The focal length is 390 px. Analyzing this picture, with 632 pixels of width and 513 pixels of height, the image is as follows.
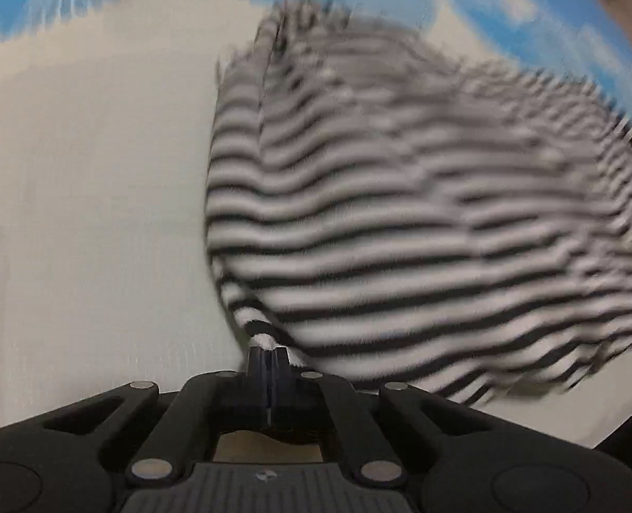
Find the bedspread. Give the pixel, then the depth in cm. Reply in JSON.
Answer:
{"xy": [33, 205], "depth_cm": 17.1}

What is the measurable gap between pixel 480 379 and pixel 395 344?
0.06m

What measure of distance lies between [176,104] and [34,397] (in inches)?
7.44

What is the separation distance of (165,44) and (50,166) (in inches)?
4.90

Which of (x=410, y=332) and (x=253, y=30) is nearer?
(x=410, y=332)

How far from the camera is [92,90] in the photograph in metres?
0.21

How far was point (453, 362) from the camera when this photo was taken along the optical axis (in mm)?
167

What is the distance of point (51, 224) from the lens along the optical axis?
0.561ft

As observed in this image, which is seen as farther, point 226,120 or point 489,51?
point 489,51

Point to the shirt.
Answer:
(426, 221)

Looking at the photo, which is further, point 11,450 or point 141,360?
point 141,360

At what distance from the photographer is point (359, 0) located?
333 mm

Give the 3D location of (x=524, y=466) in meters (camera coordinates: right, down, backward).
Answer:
(0.040, 0.038, -0.057)

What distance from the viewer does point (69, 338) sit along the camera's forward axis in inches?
6.15

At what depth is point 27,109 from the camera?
0.19 m

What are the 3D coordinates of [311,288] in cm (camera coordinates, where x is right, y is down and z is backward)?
(-0.2, 1.4, -16.5)

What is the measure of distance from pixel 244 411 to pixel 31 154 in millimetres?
198

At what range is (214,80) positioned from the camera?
0.24 metres

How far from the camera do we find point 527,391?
0.21m
